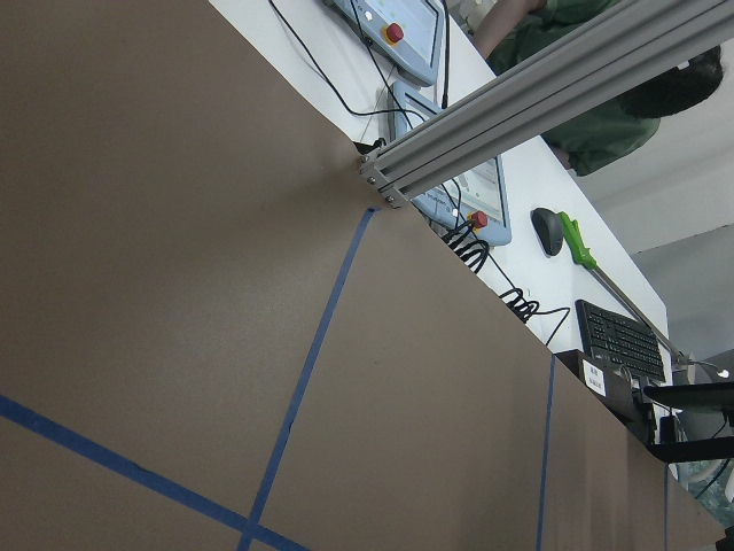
farther of the surface at (25, 331) and the surface at (525, 172)	surface at (525, 172)
excess range of the surface at (342, 308) relative to the surface at (33, 48) (m)	0.143
measured distance the surface at (33, 48) to the surface at (545, 223) (m)	0.967
